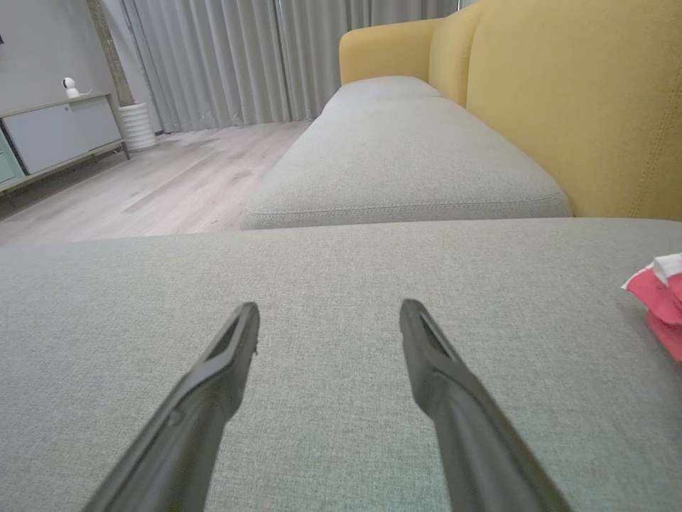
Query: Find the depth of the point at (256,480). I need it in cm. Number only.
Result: 15.4
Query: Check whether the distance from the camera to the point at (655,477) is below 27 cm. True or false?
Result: true
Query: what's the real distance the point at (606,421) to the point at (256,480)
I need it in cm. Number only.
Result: 17.3
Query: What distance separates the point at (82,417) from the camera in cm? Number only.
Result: 18.8
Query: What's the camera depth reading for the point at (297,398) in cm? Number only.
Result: 18.9
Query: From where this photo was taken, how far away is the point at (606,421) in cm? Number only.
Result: 16.8
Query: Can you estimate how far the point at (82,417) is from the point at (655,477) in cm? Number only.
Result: 29.2
